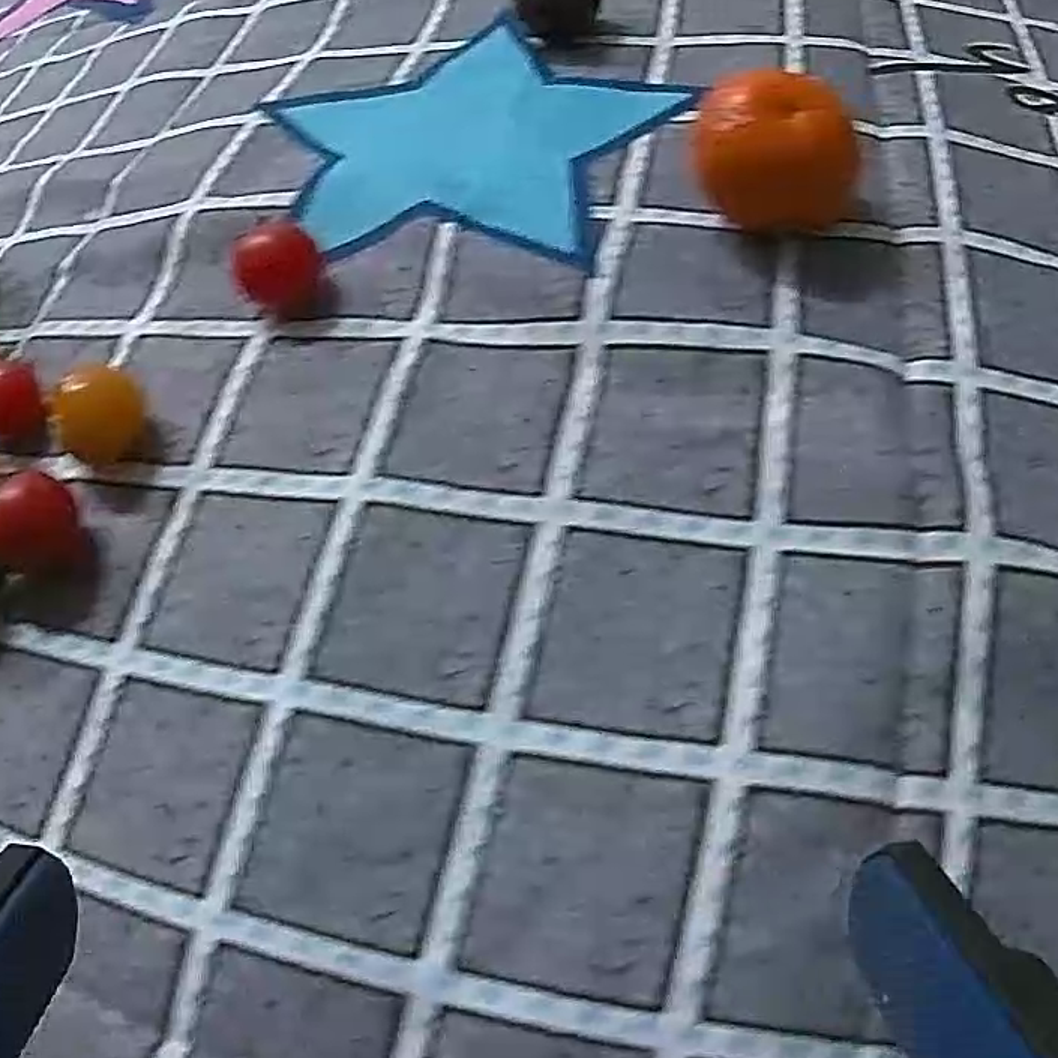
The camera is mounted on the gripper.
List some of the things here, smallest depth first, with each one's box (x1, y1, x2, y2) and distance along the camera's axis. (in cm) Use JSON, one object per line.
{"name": "orange tangerine", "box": [692, 69, 860, 233], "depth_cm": 16.7}
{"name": "yellow cherry tomato", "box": [50, 363, 149, 465], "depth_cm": 19.0}
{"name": "red cherry tomato", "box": [231, 219, 324, 315], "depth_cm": 20.0}

